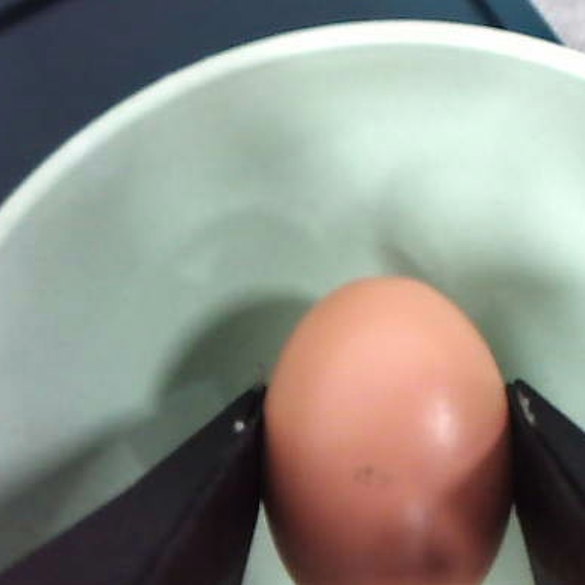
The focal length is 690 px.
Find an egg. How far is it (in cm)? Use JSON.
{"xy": [390, 482], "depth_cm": 9.5}
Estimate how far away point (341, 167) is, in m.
0.123
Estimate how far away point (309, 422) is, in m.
0.100
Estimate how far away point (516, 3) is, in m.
0.168
